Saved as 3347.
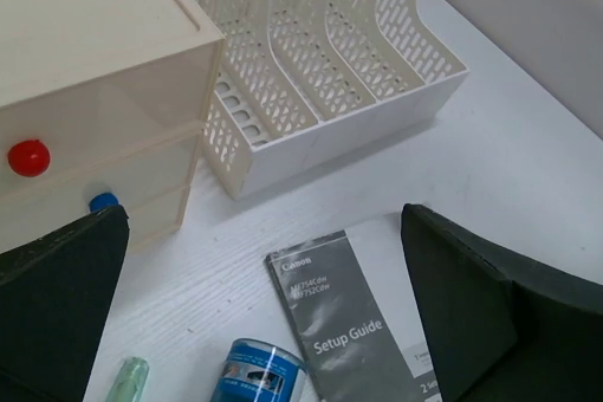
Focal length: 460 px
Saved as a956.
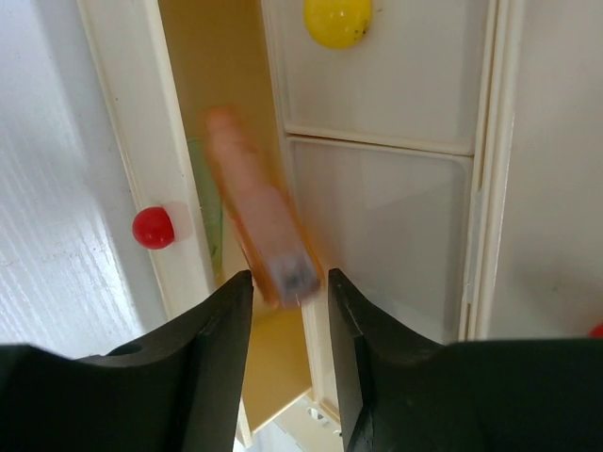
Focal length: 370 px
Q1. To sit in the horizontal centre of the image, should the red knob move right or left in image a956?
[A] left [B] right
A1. [B] right

